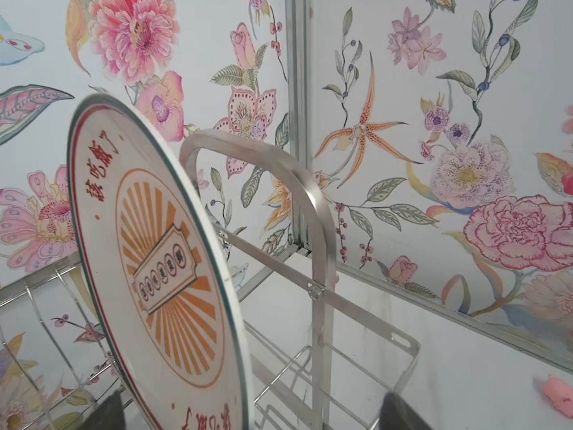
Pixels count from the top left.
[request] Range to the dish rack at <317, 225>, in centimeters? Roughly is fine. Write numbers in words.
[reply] Twenty-one centimetres
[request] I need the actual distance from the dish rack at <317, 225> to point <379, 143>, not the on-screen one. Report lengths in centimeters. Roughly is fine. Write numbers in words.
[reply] Forty-nine centimetres
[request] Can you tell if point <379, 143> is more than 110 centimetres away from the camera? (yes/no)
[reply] No
